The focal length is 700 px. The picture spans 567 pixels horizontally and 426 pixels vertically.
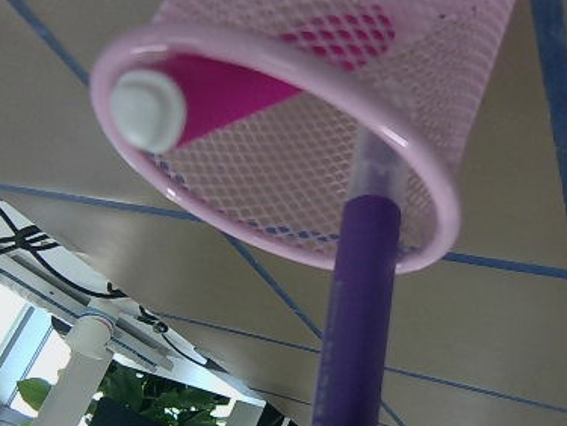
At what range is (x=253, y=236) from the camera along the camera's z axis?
0.674 feet

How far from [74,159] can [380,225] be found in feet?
1.170

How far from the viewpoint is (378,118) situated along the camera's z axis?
0.426 feet

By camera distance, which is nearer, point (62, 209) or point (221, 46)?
point (221, 46)

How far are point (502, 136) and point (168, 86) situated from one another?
0.609 ft

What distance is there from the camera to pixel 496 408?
0.603 metres

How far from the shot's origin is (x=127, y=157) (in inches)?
7.43

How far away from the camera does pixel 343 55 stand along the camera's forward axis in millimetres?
135

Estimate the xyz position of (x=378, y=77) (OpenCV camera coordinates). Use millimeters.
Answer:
(19, -26, 138)

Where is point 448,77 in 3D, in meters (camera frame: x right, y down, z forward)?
(0.036, -0.029, 0.151)

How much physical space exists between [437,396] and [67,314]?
794 millimetres

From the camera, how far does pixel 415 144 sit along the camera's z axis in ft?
0.438

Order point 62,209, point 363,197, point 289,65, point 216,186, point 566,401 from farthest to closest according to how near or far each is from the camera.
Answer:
1. point 62,209
2. point 566,401
3. point 216,186
4. point 363,197
5. point 289,65

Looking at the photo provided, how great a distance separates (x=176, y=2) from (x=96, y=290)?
77.4 centimetres

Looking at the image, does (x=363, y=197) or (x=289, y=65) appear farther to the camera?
(x=363, y=197)

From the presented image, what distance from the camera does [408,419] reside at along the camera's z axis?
764 mm

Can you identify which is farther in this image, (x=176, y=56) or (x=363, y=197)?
(x=363, y=197)

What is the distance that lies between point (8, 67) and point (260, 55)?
0.313 meters

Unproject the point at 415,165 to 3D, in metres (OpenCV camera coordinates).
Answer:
(0.026, -0.009, 0.137)

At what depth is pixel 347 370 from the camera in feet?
0.488

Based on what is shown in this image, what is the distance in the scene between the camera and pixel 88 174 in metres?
0.493

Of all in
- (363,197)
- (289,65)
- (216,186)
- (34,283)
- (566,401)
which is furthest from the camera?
(34,283)

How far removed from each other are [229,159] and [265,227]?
0.073 feet
